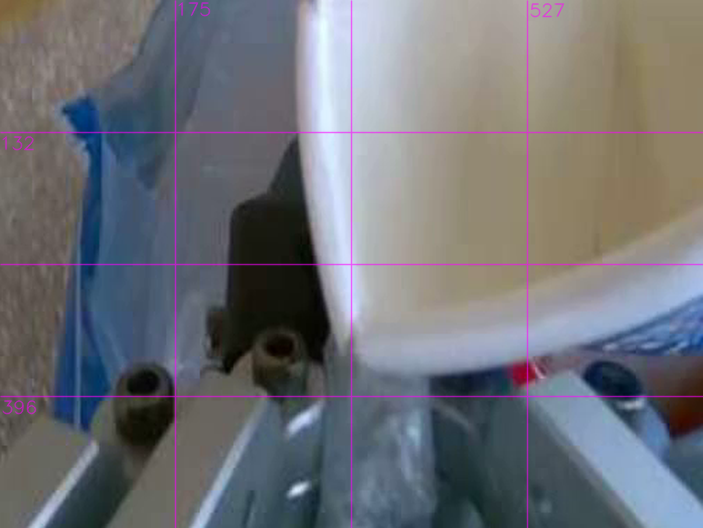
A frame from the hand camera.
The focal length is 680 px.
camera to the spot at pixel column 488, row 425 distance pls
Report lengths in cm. around 10.2 cm
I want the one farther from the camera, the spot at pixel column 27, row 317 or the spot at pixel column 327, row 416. the spot at pixel column 27, row 317
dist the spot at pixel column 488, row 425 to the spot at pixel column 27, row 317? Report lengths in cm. around 25.7 cm
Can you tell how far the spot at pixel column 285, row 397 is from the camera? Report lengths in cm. around 10.0 cm
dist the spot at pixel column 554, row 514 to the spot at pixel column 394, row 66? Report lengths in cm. around 5.8 cm
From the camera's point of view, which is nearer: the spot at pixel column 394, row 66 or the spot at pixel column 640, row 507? the spot at pixel column 640, row 507
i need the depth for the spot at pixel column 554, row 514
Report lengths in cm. around 9.2 cm
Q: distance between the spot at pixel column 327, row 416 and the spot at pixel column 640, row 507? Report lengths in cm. around 4.1 cm
